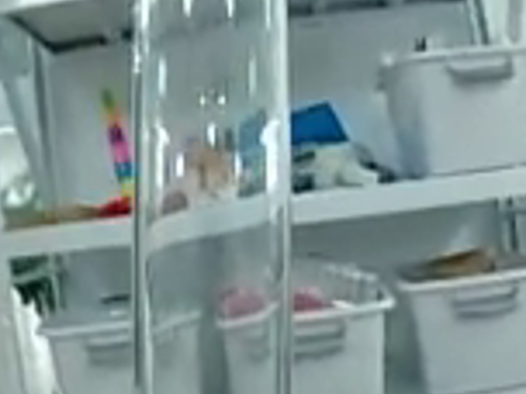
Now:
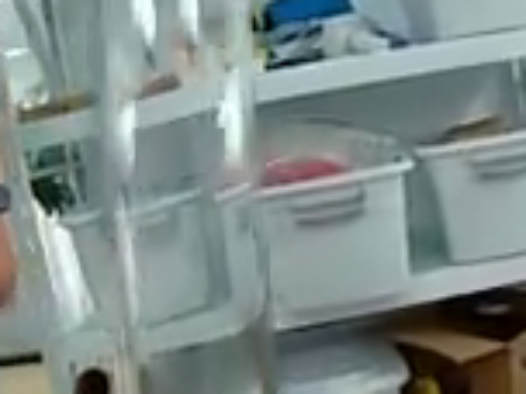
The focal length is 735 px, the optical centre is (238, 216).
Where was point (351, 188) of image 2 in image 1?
[332, 323]
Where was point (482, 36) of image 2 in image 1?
[471, 174]
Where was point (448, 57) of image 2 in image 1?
[436, 193]
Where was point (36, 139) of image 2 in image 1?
[18, 248]
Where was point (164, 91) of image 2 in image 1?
moved
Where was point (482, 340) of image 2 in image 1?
out of view
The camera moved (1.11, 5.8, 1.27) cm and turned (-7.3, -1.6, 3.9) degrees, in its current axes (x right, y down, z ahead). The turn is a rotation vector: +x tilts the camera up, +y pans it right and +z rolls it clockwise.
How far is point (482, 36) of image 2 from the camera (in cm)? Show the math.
In image 1: (471, 174)
Lens distortion: too large to triangulate
Depth ≈ 126.8 cm
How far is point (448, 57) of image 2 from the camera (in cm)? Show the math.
In image 1: (436, 193)
Lens distortion: too large to triangulate
Depth ≈ 127.1 cm
